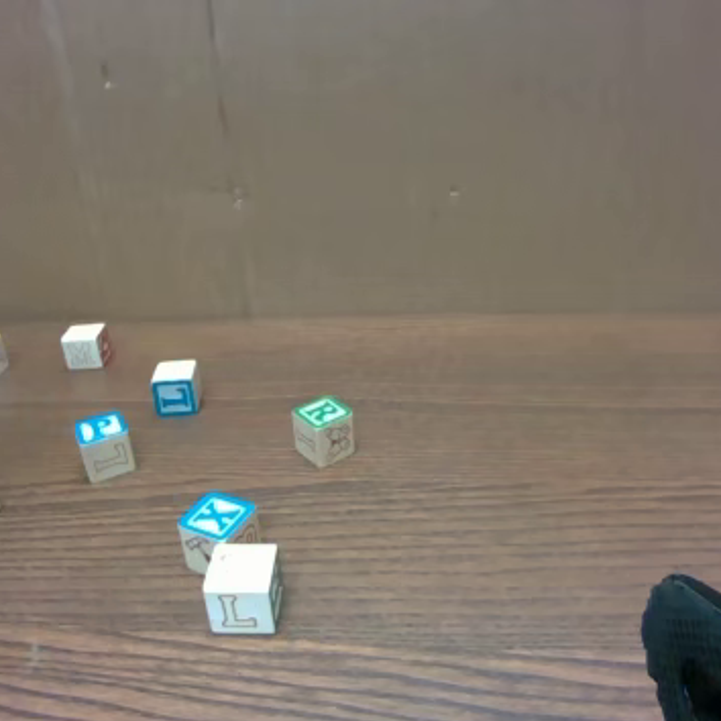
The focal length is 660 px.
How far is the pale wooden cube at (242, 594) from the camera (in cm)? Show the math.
Real size ~ 3.9 cm
Edges: (242, 544), (242, 632)
Size in the image = 632 - 544 = 88 px
Distance from the camera = focal length * real size / size in the image = 660 * 3.9 / 88 = 29.2 cm
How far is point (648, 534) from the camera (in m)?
0.347
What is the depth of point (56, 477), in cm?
42.9
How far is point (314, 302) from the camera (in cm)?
63.3
